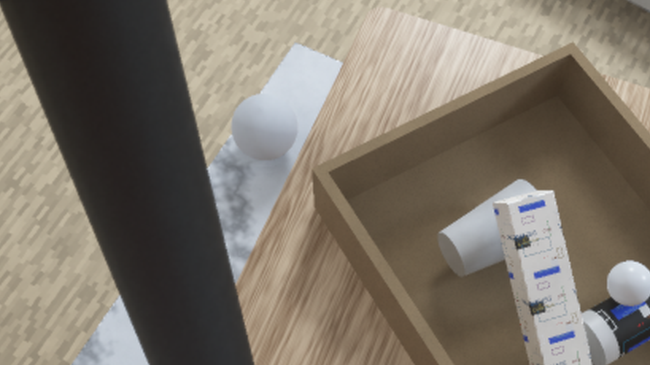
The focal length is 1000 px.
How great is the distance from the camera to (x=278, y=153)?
991 mm

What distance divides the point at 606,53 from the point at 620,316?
1.152 metres

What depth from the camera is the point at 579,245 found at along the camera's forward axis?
96.5 centimetres

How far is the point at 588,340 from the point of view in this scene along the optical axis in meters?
0.883

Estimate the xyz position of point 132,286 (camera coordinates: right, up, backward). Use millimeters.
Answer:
(-76, -41, -394)

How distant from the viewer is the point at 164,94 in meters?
0.324

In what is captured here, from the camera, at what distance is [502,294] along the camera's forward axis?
0.940m

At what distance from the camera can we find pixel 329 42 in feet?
6.397

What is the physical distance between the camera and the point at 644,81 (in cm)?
188.9

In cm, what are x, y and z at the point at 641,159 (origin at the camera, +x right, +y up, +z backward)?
(30.7, 2.2, -95.7)

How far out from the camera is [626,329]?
869mm

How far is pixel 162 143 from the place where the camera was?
335mm

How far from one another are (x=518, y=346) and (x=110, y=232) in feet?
2.032

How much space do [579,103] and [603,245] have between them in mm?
153

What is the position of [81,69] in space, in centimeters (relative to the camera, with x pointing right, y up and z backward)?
(-7.2, 3.4, -30.0)
